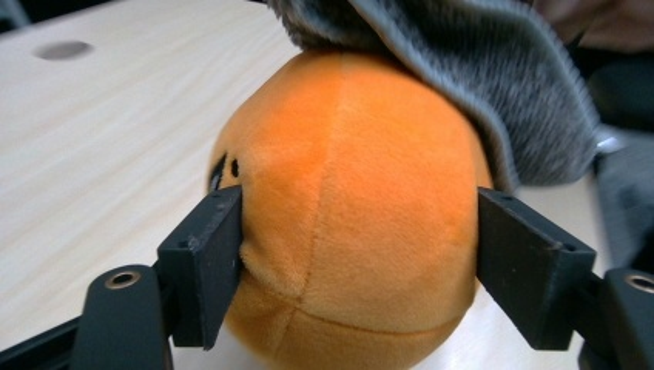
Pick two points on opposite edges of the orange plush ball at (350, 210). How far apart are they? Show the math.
Real size ≈ 5.9 cm
Edge pixels: (244, 210), (475, 210)
Apparent size = 475 − 244 = 231 px
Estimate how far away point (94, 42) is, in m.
0.379
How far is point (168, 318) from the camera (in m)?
0.063
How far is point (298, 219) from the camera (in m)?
0.075
